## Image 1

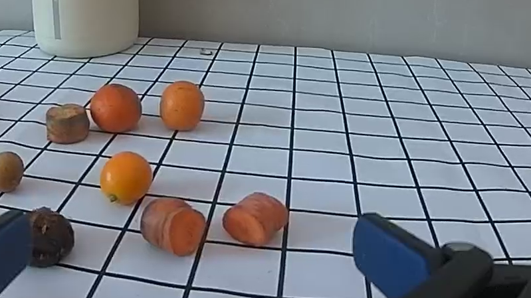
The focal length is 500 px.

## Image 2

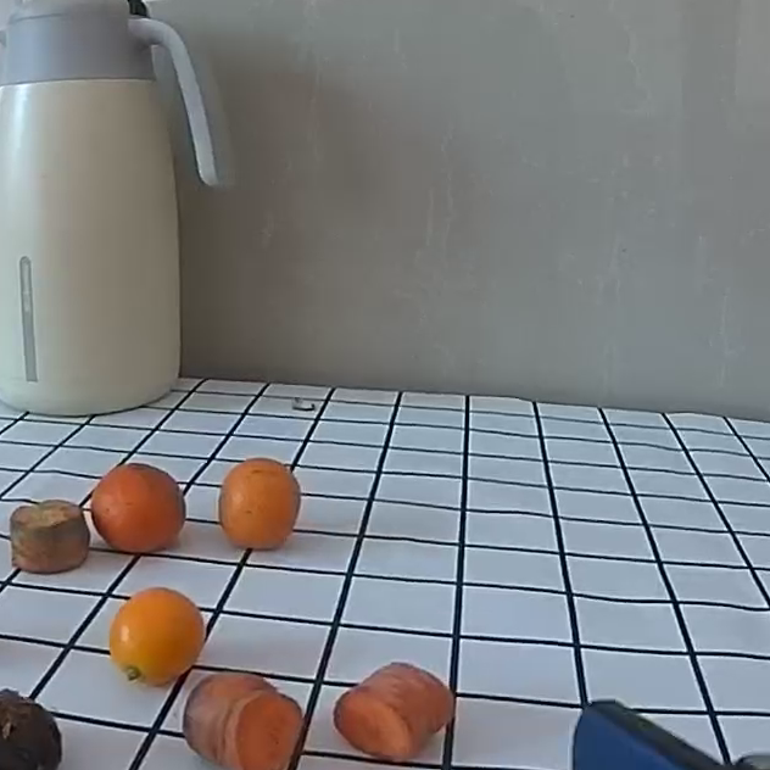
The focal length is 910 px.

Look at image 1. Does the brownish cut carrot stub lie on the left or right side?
left
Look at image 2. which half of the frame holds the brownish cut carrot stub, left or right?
left
